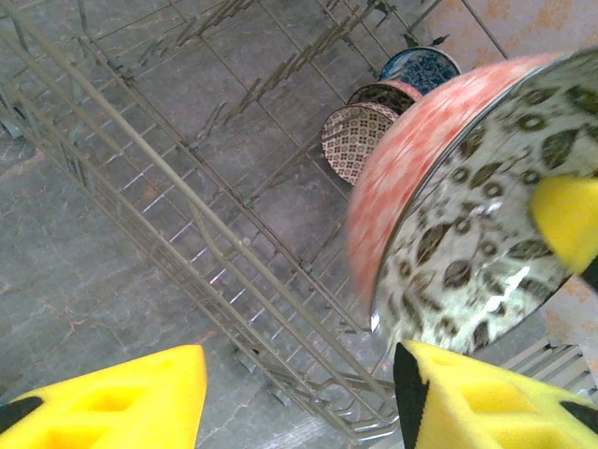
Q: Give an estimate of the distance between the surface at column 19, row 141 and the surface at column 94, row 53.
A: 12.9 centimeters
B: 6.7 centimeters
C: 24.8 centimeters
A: A
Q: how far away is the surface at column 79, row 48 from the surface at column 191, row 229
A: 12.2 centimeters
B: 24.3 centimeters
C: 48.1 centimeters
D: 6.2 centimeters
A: B
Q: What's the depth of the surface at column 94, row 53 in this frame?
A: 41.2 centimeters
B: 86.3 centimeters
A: A
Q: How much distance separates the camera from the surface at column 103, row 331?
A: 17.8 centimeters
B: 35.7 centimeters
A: B
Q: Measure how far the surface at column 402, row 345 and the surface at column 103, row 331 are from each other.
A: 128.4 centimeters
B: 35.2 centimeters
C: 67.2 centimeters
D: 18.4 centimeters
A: B
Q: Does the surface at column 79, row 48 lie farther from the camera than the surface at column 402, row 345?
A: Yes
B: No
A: A
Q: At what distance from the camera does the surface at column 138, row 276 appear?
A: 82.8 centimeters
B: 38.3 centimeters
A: B
